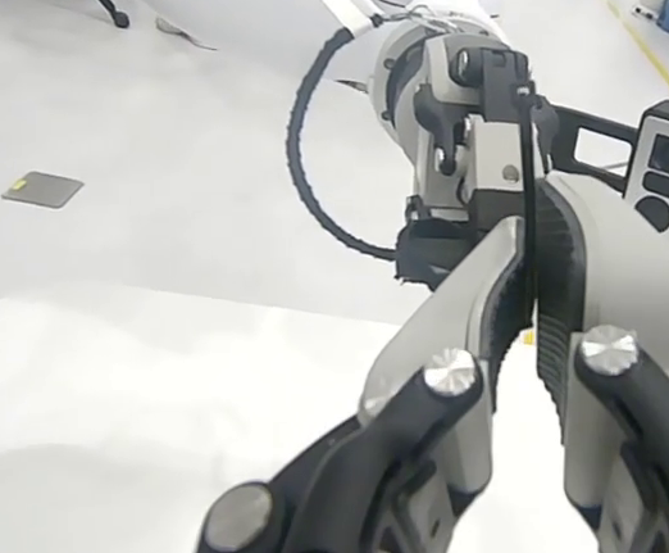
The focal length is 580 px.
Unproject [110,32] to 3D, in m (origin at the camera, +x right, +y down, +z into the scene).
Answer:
(-0.763, -0.911, 2.397)

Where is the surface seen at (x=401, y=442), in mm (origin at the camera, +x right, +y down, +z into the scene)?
(10, 22, 80)

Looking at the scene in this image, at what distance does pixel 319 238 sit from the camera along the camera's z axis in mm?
1751

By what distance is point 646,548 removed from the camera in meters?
0.07

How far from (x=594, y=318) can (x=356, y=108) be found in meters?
2.32

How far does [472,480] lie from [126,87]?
2251 millimetres

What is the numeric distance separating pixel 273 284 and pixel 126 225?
0.40 m

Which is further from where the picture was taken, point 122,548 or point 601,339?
point 122,548

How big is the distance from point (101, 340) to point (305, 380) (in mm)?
160

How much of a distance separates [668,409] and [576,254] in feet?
0.11

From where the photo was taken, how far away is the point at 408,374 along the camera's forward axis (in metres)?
0.09

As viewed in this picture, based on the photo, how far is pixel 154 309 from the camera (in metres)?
0.59

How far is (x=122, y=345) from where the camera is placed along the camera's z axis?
1.816 feet

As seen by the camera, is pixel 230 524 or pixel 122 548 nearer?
pixel 230 524

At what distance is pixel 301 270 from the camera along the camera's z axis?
1645mm

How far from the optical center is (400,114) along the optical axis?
24.8 centimetres

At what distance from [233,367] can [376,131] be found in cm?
178.9

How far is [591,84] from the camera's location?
306.2cm

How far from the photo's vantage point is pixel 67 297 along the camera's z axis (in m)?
0.59

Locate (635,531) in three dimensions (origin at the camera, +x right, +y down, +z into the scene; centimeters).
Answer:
(4.1, 3.5, 7.3)
